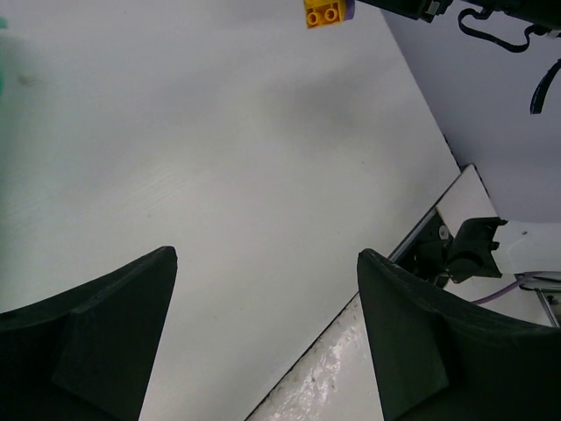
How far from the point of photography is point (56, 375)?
7.0 centimetres

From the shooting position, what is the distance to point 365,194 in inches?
22.34

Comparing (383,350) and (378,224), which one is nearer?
(383,350)

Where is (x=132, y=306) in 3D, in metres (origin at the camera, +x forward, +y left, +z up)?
(0.106, 0.045, -0.028)

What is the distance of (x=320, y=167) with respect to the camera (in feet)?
1.717

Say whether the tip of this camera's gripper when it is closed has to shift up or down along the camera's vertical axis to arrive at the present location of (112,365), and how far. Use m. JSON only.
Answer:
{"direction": "down", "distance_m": 0.024}

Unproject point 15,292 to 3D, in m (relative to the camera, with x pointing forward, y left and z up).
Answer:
(0.310, 0.240, -0.070)

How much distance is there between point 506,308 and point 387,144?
1.523 feet

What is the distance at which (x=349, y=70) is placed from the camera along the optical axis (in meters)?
0.591

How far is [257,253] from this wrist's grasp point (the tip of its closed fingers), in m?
0.299

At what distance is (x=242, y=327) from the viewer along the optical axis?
1.382 feet

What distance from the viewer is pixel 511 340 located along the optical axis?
5.0 centimetres

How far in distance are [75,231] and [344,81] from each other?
0.465m

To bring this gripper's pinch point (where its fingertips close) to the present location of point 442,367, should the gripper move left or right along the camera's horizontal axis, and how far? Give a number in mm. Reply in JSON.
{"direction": "right", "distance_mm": 40}

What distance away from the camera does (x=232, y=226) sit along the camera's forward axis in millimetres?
433

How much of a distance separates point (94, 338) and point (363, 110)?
587 mm

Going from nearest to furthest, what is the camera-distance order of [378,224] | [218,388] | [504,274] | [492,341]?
1. [492,341]
2. [218,388]
3. [378,224]
4. [504,274]

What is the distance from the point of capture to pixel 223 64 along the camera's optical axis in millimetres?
461

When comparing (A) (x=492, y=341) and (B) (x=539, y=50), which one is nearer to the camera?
(A) (x=492, y=341)

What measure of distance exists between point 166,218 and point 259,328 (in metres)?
0.178

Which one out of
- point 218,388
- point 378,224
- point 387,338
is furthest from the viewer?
point 378,224

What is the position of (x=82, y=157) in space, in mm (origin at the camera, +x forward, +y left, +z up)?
(355, 203, 61)

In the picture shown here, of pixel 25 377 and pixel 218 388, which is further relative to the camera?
pixel 218 388

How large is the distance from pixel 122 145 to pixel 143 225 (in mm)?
93

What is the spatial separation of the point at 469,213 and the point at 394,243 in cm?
24.8

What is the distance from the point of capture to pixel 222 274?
417 mm

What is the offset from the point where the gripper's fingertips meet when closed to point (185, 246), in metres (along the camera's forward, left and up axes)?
(0.249, 0.101, -0.019)
